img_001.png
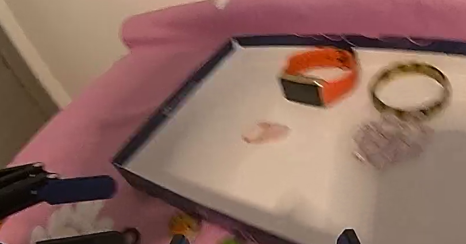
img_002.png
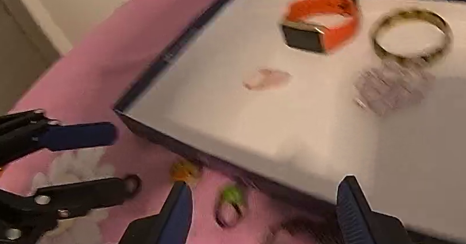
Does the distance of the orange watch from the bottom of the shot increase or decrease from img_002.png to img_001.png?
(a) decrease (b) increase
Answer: (a)
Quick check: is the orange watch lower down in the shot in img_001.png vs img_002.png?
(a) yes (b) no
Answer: (a)
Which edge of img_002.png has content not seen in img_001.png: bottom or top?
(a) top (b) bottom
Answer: (b)
